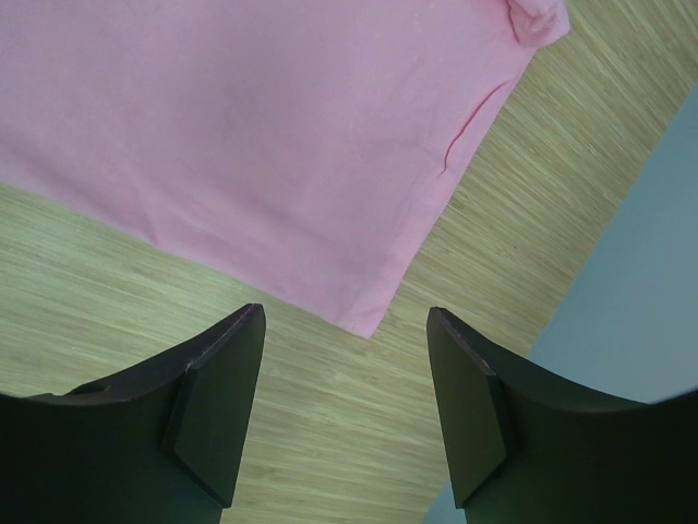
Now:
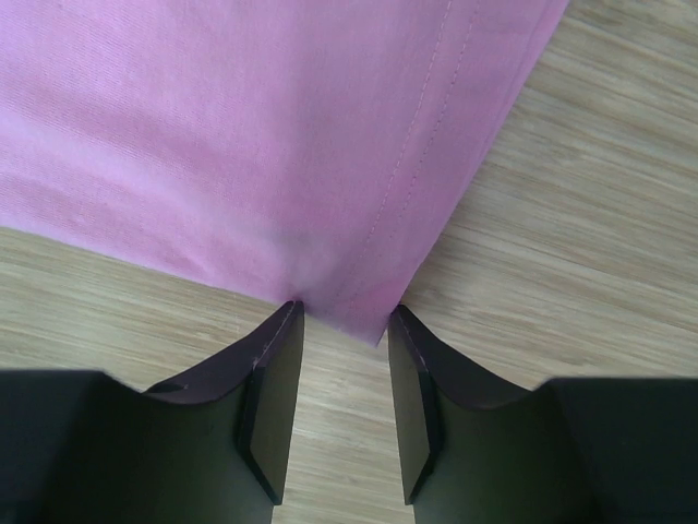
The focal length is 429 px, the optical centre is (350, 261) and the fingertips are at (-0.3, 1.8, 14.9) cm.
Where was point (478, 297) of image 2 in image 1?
[406, 316]
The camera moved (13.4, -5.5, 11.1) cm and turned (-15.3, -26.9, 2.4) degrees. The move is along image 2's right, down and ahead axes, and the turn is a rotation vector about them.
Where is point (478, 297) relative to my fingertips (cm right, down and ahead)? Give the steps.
In image 1: (406, 316)
Lens distortion: small
Without the rotation = (406, 316) rotated by (15.3, 26.9, -2.4) degrees = (645, 190)
Shift in x = 645 - 478 = 167 px
Pixels from centre = 645 - 350 = 295 px
Depth = (focal length * move right - pixels from centre * move ahead) / shift = (429 * 13.4 - 295 * 11.1) / 167 = (5748.6 - 3274.5) / 167 = 2474.1 / 167 = 14.8 cm
Right of the camera = (x - centre x) * depth / focal length = (478 - 350) * 14.8 / 429 = 4.4 cm
Down from the camera = (y - centre y) * depth / focal length = (297 - 261) * 14.8 / 429 = 1.2 cm
Offset = (right, down, depth) - fingertips = (4.4, 1.2, 14.8) - (-0.3, 1.8, 14.9) = (4.7, -0.6, -0.1) cm
Would closing now pinch that exact spot? maybe
